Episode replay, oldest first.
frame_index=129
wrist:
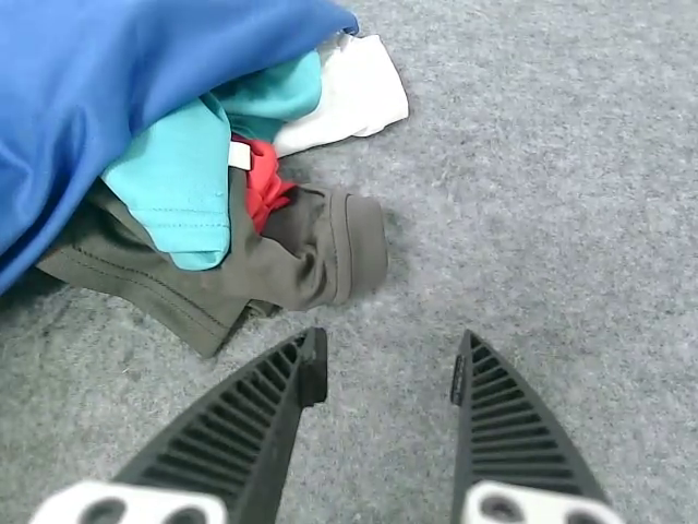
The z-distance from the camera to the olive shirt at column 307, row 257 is 22.5 cm.
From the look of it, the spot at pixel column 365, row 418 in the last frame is 24.0 cm from the camera.
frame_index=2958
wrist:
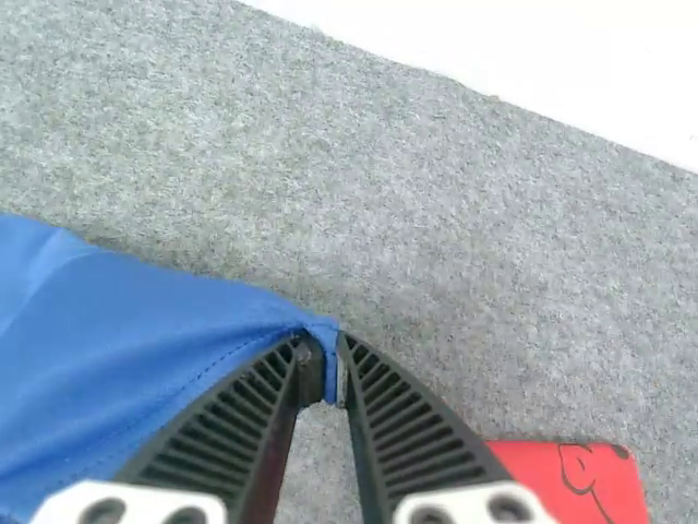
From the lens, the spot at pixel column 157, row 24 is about 31.1 cm away.
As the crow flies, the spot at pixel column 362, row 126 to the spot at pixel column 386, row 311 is 12.8 cm.
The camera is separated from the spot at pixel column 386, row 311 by 27.8 cm.
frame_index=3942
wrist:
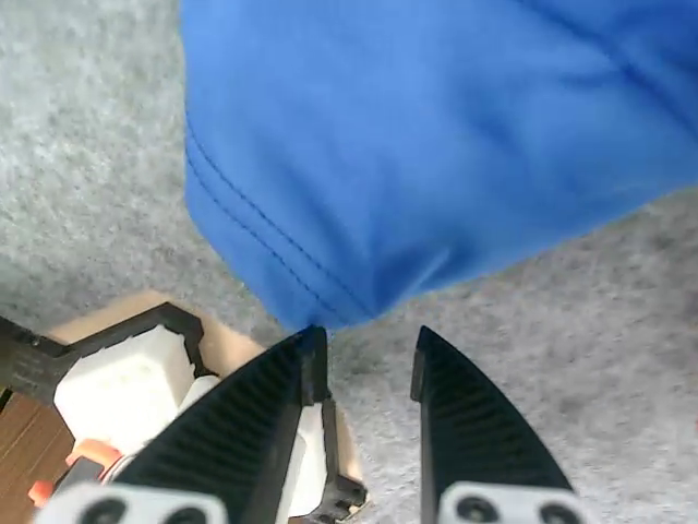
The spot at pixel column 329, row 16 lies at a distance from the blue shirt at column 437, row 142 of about 3.7 cm.
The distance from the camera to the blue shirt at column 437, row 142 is 11.9 cm.
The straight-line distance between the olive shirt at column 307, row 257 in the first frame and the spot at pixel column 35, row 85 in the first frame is 13.0 cm.
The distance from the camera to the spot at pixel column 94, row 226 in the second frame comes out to 25.0 cm.
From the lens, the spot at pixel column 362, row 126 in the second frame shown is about 32.5 cm away.
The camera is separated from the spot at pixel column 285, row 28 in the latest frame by 11.1 cm.
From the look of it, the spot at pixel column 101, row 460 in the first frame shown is 23.0 cm from the camera.
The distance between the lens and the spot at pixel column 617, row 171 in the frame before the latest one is 37.8 cm.
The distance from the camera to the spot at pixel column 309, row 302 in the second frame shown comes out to 26.6 cm.
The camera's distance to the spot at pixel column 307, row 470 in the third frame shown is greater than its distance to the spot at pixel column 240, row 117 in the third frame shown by 6.7 cm.
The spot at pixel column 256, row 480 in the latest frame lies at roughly 8.2 cm from the camera.
